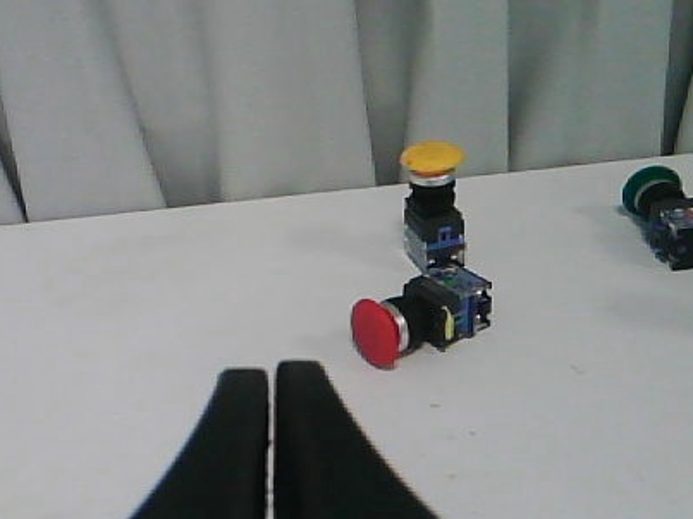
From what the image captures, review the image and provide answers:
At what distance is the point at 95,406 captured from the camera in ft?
1.507

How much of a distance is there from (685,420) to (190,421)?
0.243 metres

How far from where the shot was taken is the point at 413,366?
0.468m

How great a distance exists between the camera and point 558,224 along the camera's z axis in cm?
59.8

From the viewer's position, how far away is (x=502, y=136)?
0.664m

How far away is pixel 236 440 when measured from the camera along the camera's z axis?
0.308 feet

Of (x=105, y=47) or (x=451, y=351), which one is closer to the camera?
(x=451, y=351)

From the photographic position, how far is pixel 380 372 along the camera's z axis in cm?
46.5

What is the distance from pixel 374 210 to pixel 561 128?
16.2cm

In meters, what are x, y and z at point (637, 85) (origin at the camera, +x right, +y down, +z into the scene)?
(0.218, -0.132, 0.648)

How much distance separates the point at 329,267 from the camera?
57.0 cm

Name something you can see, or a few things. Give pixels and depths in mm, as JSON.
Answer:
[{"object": "yellow button", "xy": [435, 200], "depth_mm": 531}, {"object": "red button", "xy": [418, 322], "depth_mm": 461}]

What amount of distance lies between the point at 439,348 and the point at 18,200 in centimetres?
38.0

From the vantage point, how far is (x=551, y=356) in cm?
46.8

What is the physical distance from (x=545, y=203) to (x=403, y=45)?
15.7cm

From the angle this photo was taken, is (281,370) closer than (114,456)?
Yes

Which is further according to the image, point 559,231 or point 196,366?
point 559,231

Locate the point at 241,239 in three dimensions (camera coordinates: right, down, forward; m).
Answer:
(-0.077, -0.014, 0.613)
